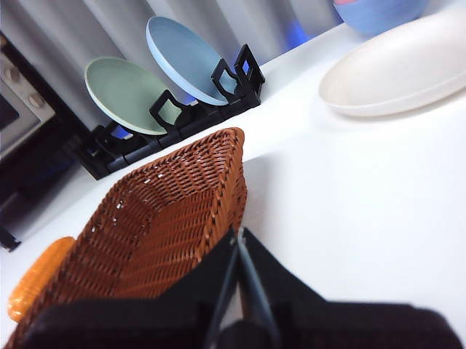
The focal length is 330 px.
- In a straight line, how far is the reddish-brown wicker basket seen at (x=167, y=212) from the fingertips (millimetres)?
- 303 millimetres
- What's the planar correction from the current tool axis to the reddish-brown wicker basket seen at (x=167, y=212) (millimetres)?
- 90 millimetres left, 123 millimetres down
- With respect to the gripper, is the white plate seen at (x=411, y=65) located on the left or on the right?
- Right
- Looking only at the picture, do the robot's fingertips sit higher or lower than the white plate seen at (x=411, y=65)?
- Lower
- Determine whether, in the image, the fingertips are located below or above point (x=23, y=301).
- Above
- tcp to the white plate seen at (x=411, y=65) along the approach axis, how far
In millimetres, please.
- 311 millimetres
